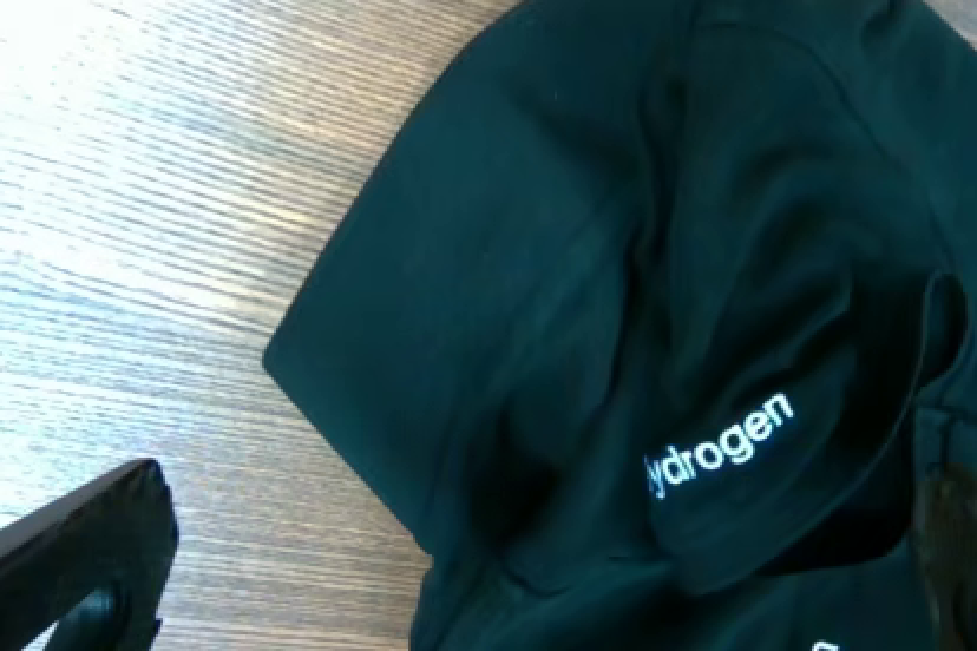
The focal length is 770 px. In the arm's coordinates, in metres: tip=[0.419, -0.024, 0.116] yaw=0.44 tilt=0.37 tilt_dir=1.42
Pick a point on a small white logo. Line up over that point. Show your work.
Small white logo: pixel (671, 472)
Going straight down, the gripper lands at: (454, 281)
Gap right in the picture: about 0.062 m
Gap up in the picture: about -0.058 m
Picture right, in the arm's axes = (cos(yaw), sin(yaw)) = (cos(0.44), sin(0.44)) = (0.905, 0.426)
Picture up, in the arm's axes = (-sin(yaw), cos(yaw)) = (-0.426, 0.905)
Move = gap right * picture right + gap up * picture up = 0.062 * (0.905, 0.426) + (-0.058) * (-0.426, 0.905) = (0.081, -0.026) m
Target = tip + move = (0.419, -0.024) + (0.081, -0.026) = (0.500, -0.050) m
Distance to move = sqrt(0.081^2 + (-0.026)^2) = 0.085 m
Already lined up (within 0.02 m)? 0.085 >= 0.02, so no
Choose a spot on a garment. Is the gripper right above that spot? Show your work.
Garment: pixel (723, 204)
Going straight down, the gripper lands at: (454, 281)
Gap right in the picture: about 0.078 m
Gap up in the picture: about 0.022 m
Picture right, in the arm's axes = (cos(yaw), sin(yaw)) = (cos(0.44), sin(0.44)) = (0.905, 0.426)
Picture up, in the arm's axes = (-sin(yaw), cos(yaw)) = (-0.426, 0.905)
Move = gap right * picture right + gap up * picture up = 0.078 * (0.905, 0.426) + 0.022 * (-0.426, 0.905) = (0.061, 0.053) m
Target = tip + move = (0.419, -0.024) + (0.061, 0.053) = (0.480, 0.029) m
Distance to move = sqrt(0.061^2 + 0.053^2) = 0.081 m
Lined up (within 0.02 m)? 0.081 >= 0.02, so no
